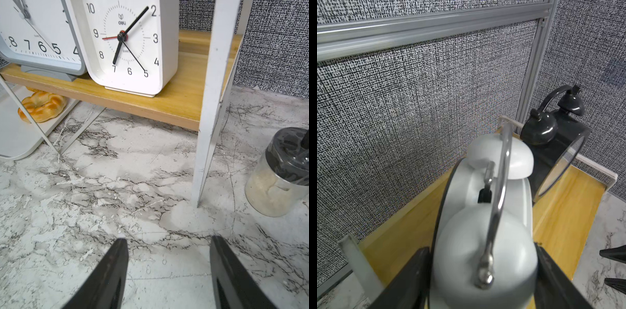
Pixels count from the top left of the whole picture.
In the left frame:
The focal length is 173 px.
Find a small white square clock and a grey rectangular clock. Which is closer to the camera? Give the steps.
Small white square clock: at (128, 45), depth ≈ 15.8 cm
Grey rectangular clock: at (34, 34), depth ≈ 19.5 cm
Compare the depths: 15.8 < 19.5
Answer: small white square clock
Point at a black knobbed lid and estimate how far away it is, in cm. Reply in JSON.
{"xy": [288, 173], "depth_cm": 18.9}
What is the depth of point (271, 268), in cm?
21.9
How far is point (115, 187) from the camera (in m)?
0.30
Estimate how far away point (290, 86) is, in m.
0.46
